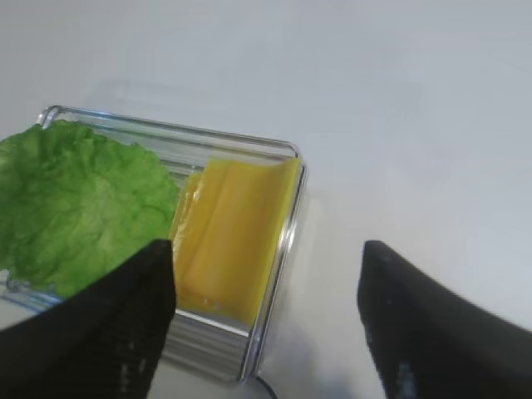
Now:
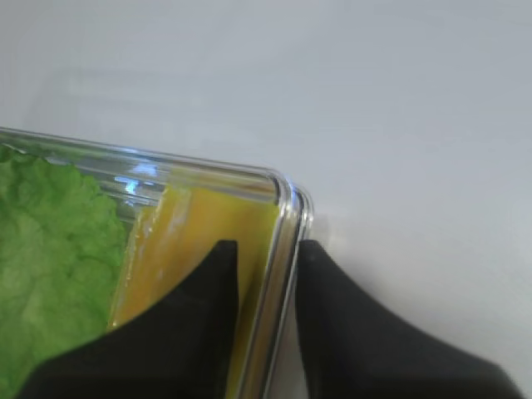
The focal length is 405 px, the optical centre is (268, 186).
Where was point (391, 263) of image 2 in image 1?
[350, 215]
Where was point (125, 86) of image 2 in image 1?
[164, 95]
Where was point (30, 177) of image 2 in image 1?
[103, 151]
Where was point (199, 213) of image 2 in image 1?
[235, 176]
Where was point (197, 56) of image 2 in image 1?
[222, 79]
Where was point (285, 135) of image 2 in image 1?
[284, 136]
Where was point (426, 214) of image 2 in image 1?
[371, 186]
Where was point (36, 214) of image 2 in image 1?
[107, 176]
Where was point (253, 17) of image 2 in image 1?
[263, 57]
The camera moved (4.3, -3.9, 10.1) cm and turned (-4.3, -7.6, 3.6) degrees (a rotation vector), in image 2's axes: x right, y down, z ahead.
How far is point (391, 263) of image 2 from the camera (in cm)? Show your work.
Same point in image 1: (350, 215)
Lens distortion: small
Without the rotation = (350, 215) rotated by (4.3, 7.6, -3.6) degrees = (408, 178)
Parallax in y = 178 − 263 = -85 px
Pixels from centre = 178 − 186 = -8 px
Depth = (focal length × move down − pixels from centre × move ahead) / parallax = (405 × (-3.9) − (-8) × 10.1) / (-85) = (-1579.5 − (-80.8)) / (-85) = -1498.7 / (-85) = 17.6 cm
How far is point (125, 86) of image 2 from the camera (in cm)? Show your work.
Same point in image 1: (164, 95)
Lens distortion: small
Without the rotation = (164, 95) rotated by (4.3, 7.6, -3.6) degrees = (212, 70)
Parallax in x = 212 − 125 = 87 px
Pixels from centre = 212 − 268 = -56 px
Depth = (focal length × move right − pixels from centre × move ahead) / parallax = (405 × 4.3 − (-56) × 10.1) / 87 = (1741.5 − (-565.6)) / 87 = 2307.1 / 87 = 26.5 cm
